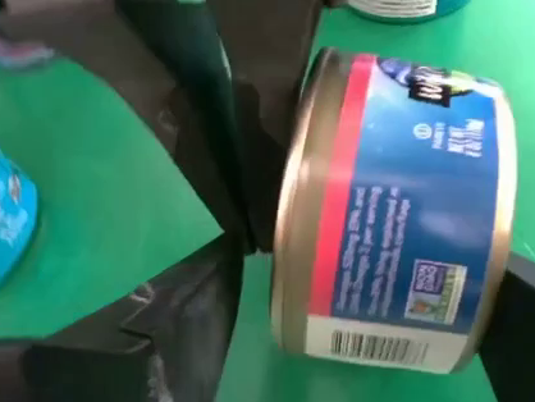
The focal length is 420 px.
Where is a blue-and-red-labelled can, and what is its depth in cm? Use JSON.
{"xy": [397, 199], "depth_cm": 7.7}
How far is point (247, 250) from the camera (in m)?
0.117
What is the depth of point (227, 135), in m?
0.109
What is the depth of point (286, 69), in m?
0.089
